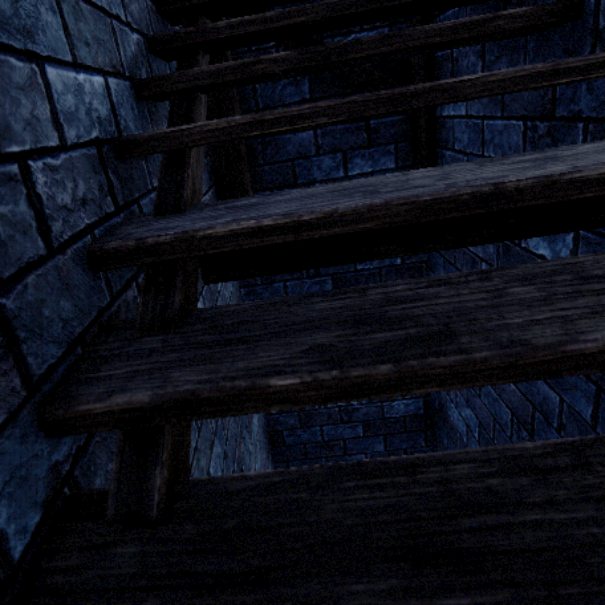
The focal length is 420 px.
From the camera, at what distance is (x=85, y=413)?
0.70 metres

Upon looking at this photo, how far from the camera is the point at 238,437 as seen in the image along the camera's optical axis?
251 centimetres

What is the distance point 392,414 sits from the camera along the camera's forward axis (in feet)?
13.3

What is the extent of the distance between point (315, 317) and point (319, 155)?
2.44 metres

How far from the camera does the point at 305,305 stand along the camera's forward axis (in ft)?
3.07

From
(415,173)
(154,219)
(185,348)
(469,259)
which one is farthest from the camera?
(469,259)

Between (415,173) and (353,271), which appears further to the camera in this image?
(353,271)

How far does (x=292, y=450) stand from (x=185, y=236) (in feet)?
11.8

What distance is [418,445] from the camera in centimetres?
422

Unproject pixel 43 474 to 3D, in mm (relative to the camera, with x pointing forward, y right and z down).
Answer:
(697, -437, 287)

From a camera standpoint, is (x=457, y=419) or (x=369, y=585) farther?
(x=457, y=419)

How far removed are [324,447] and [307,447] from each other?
0.53 ft

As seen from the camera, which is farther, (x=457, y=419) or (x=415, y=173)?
(x=457, y=419)

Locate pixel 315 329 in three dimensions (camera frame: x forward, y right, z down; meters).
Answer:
(0.83, 0.02, 0.05)

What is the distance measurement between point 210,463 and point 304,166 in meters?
2.14

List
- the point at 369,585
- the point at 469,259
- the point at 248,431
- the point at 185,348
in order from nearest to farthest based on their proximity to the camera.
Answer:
1. the point at 369,585
2. the point at 185,348
3. the point at 469,259
4. the point at 248,431

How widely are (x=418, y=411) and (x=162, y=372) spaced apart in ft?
12.0

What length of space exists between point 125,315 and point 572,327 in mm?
980

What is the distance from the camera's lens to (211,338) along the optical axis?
0.85m

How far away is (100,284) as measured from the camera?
3.20 ft

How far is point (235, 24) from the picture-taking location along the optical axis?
5.24 ft

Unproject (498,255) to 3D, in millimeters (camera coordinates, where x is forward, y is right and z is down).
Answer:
(2271, 990, -250)

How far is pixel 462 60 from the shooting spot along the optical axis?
2260 millimetres
